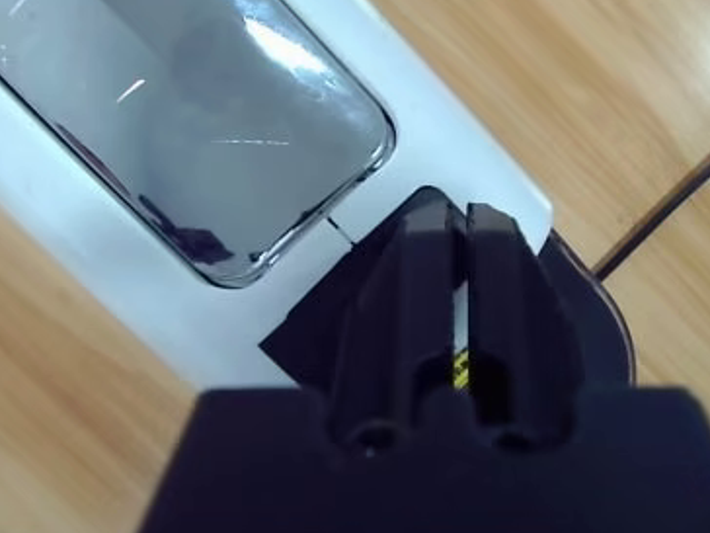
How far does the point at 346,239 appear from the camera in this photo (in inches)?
4.72

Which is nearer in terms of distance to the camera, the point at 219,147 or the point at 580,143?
the point at 219,147

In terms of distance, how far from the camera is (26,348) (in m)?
0.329

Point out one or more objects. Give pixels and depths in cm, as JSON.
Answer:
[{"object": "coffee machine", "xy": [98, 69], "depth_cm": 12.0}]

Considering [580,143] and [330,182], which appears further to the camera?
[580,143]

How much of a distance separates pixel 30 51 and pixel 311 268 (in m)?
0.067

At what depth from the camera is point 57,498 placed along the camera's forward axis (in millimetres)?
329

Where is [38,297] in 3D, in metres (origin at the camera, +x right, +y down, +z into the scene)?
(-0.163, 0.016, 0.330)

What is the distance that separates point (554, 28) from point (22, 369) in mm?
357

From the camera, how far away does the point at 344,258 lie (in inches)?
4.72

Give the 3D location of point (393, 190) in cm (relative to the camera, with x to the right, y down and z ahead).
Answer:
(0.8, -1.6, 12.1)

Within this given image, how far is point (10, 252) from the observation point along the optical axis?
33.0 cm

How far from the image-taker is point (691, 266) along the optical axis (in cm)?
34.7

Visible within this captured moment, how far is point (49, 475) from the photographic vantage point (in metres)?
0.329

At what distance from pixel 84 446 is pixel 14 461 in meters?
0.034

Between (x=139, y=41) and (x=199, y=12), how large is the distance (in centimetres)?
1.3

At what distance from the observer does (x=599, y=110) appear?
0.345 meters
